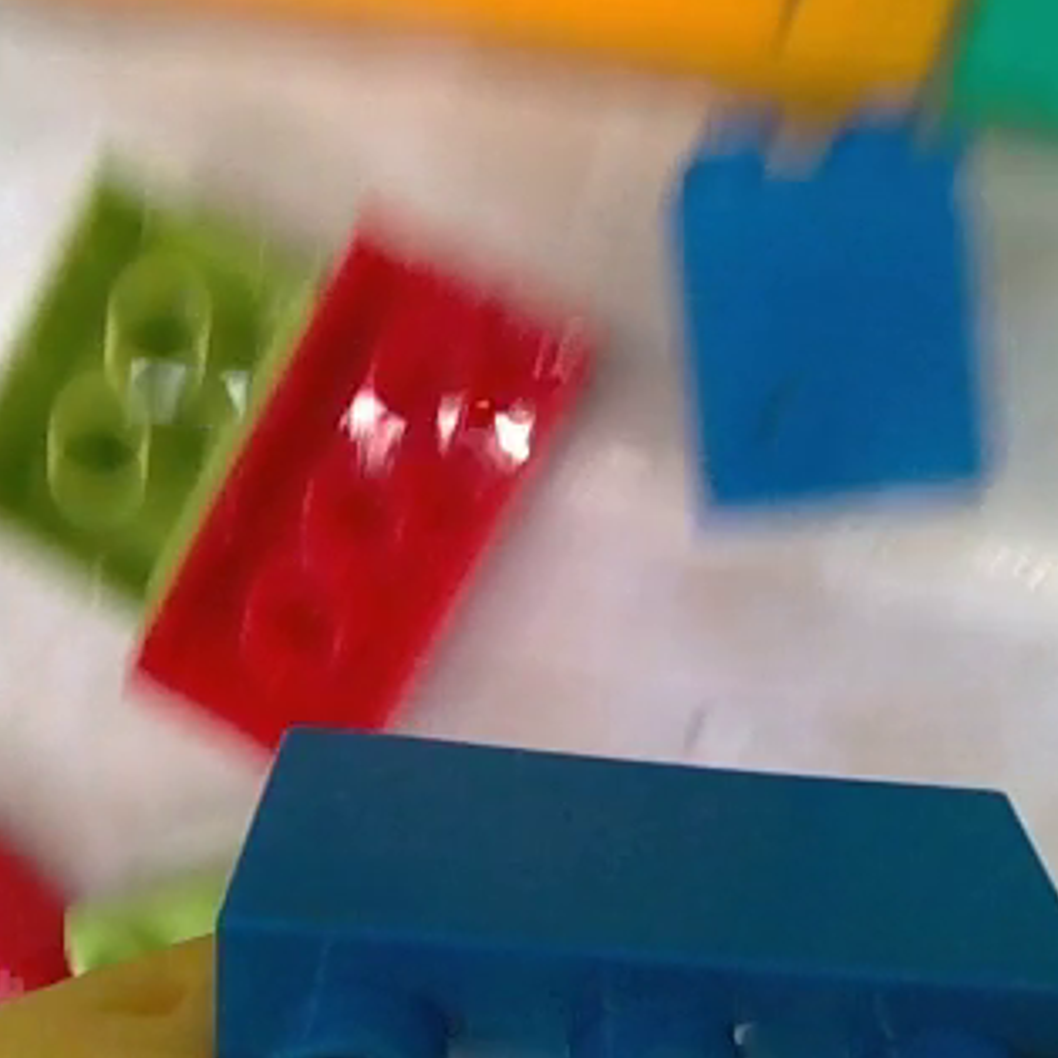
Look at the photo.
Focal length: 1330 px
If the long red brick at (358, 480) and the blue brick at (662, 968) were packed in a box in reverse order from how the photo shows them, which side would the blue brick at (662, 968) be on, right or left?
Left.

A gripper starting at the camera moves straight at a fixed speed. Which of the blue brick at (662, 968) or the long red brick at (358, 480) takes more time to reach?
The long red brick.

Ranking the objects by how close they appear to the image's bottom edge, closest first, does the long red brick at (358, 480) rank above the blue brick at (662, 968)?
No.

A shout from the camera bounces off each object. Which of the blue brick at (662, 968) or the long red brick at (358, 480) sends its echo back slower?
The long red brick.

